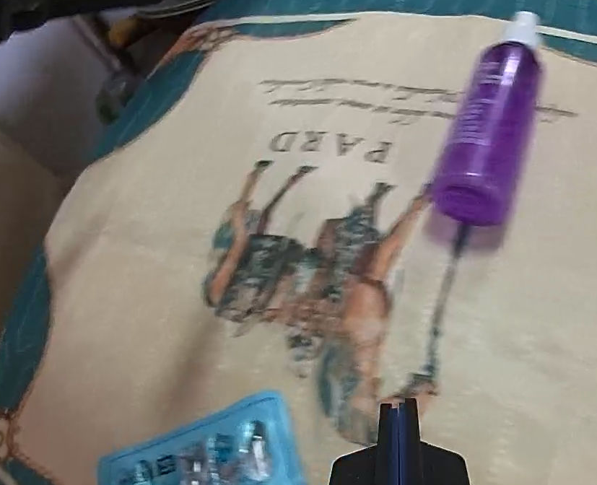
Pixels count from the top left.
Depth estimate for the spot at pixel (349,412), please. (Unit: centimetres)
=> 14
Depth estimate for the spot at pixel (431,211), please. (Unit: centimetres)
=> 17
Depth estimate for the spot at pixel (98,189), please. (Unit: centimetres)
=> 26
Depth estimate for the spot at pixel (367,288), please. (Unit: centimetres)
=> 17
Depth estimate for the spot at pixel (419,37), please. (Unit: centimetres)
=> 23
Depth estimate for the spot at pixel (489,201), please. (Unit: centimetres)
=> 15
